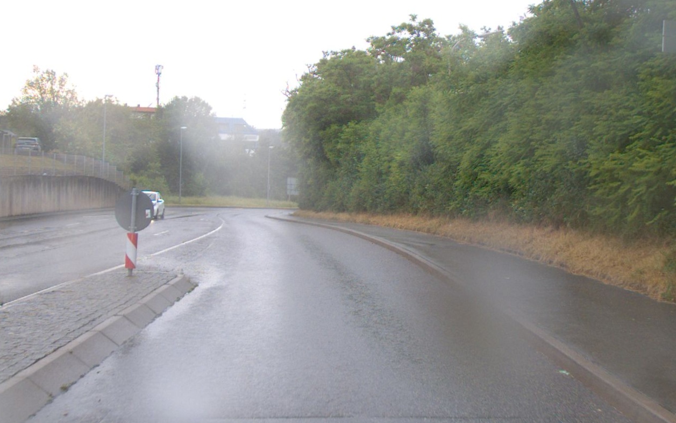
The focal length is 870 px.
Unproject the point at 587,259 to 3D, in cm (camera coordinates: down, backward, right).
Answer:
(81, -1514, 439)

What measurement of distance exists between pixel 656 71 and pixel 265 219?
673 cm

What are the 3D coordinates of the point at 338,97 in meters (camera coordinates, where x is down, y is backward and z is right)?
(-7.41, -59.15, 0.03)

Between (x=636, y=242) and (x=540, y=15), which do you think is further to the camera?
(x=540, y=15)

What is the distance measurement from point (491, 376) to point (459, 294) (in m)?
5.31

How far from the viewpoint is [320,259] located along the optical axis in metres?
19.1

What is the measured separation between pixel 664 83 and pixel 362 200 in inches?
1355

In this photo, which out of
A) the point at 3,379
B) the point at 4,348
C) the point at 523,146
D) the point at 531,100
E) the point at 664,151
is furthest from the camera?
the point at 523,146

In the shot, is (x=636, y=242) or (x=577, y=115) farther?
(x=577, y=115)

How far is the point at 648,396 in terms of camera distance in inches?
232

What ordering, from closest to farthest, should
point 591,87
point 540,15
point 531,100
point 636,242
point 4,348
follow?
point 4,348 → point 636,242 → point 591,87 → point 531,100 → point 540,15

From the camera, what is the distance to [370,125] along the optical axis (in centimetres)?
5381

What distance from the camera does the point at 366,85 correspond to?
56.3 meters

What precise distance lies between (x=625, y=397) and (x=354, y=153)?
45.8 meters

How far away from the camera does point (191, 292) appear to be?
13053 mm

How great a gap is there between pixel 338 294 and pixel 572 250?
5931 millimetres

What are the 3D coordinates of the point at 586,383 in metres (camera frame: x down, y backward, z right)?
(1.28, -6.73, 1.93)

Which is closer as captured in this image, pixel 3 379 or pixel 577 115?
pixel 3 379

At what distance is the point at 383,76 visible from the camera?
2022 inches

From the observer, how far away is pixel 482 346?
27.7ft

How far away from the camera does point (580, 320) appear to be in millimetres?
9180

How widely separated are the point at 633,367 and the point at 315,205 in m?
57.1

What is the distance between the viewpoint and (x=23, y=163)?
146 feet
